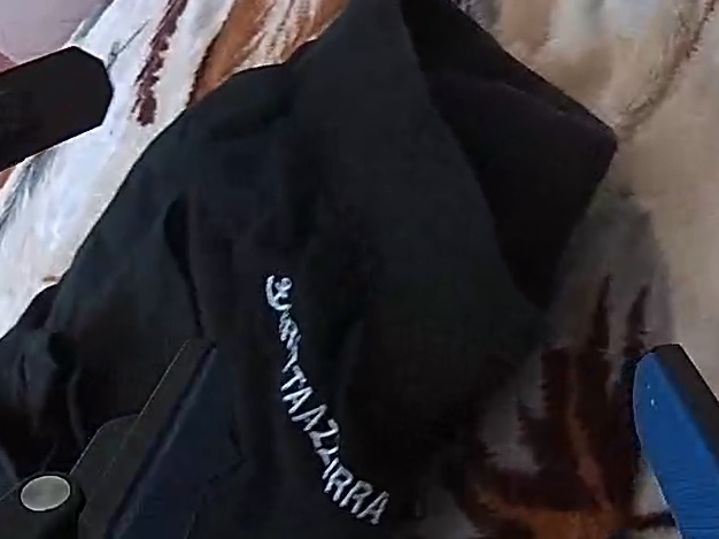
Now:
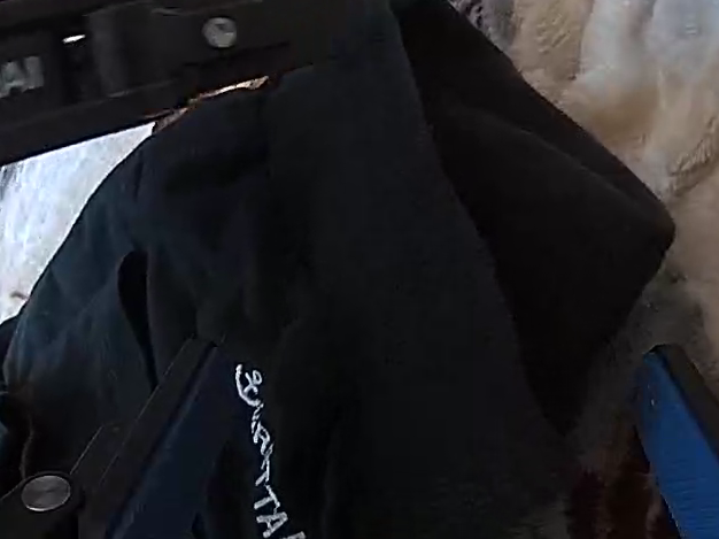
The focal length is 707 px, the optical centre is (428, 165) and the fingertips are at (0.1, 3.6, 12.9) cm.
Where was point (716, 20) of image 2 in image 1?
out of view
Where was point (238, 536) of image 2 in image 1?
[267, 423]
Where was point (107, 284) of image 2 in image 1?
[152, 230]
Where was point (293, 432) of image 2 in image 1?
[317, 323]
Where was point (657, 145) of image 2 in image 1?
[611, 92]
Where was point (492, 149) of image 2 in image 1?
[476, 101]
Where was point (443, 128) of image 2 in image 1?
[442, 81]
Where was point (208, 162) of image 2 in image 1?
[244, 118]
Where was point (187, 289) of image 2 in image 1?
[225, 226]
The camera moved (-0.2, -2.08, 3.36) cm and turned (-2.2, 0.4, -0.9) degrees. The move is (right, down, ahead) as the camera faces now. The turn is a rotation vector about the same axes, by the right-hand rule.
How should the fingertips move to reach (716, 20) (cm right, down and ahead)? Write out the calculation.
In image 1: out of view, so can't triangulate
Estimated depth: about 13.0 cm
Right of the camera: about 5.7 cm
Down from the camera: about -2.9 cm
From the fingertips = (right, down, depth) - fingertips = (5.7, -2.9, 13.0) - (0.1, 3.6, 12.9) = (5.6, -6.5, 0.1) cm
Between the fingers? no
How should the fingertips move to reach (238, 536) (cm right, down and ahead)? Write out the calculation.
In image 1: (267, 423)
Lens distortion: too large to triangulate
Estimated depth: about 12.6 cm
Right of the camera: about -3.9 cm
Down from the camera: about 7.5 cm
From the fingertips = (right, down, depth) - fingertips = (-3.9, 7.5, 12.6) - (0.1, 3.6, 12.9) = (-4.0, 3.9, -0.3) cm
Between the fingers? no
